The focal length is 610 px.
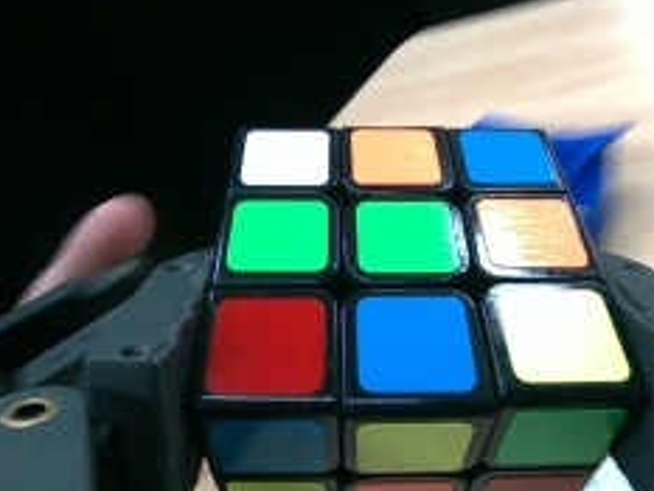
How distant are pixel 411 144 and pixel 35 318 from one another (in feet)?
0.382

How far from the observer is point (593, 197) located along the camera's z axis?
0.272 metres

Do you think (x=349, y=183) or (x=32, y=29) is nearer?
(x=349, y=183)

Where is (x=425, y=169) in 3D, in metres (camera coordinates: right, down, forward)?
(0.015, -0.012, 0.095)

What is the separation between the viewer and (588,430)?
76 mm

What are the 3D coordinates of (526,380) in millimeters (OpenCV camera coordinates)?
(24, 16, 73)

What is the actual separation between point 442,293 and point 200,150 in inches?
38.42

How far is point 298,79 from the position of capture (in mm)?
1127

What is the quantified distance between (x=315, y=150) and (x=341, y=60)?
1144 mm

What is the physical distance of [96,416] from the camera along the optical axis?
0.066 meters

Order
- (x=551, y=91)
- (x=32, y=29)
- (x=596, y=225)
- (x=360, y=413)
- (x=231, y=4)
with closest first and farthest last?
(x=360, y=413)
(x=596, y=225)
(x=551, y=91)
(x=32, y=29)
(x=231, y=4)

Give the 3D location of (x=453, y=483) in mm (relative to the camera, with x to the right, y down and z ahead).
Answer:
(18, 33, 83)

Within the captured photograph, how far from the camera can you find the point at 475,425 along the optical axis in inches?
2.88

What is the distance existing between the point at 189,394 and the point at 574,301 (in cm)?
5.1

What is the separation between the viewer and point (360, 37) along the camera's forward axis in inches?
47.87

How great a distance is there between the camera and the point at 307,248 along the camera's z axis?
0.086 metres

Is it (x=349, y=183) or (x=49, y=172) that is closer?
(x=349, y=183)

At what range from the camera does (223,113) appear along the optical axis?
3.405 feet

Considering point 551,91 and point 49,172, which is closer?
point 551,91

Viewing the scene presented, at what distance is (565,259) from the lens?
86 millimetres

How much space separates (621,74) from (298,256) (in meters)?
0.375

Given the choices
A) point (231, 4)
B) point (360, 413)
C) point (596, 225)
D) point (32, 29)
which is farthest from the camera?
point (231, 4)
